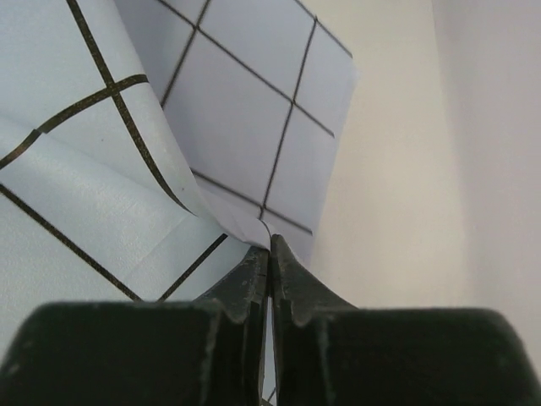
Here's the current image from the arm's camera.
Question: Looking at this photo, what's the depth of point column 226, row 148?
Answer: 20.2 cm

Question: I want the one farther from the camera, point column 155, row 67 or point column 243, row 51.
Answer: point column 243, row 51

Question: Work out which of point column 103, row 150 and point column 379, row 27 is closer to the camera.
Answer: point column 103, row 150

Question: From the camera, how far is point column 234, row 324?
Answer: 4.0 cm

